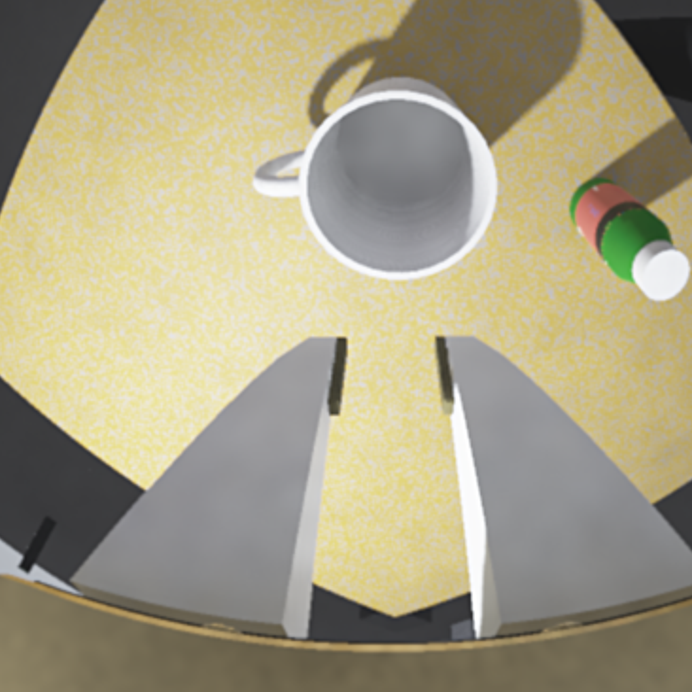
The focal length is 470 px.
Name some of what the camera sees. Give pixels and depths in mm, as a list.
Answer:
- bottle (628,237): 223 mm
- mug (392,180): 303 mm

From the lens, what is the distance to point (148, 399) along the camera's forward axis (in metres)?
0.467

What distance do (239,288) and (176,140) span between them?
0.416 ft

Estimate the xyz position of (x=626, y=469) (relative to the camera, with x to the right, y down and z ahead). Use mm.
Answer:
(313, 151, 459)

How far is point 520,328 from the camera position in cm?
36.4

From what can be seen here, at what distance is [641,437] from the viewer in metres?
0.428

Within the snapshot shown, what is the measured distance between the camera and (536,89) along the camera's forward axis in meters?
0.256

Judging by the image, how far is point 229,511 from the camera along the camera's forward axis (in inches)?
2.58

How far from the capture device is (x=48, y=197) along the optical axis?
13.52 inches

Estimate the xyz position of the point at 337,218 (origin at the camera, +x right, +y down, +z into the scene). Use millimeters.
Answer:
(-5, -69, 249)

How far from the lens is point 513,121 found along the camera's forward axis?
0.271 m

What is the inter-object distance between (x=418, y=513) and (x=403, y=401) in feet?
0.596

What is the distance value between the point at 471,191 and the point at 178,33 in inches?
8.94

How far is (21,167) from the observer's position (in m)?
0.329

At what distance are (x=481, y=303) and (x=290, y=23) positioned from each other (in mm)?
248
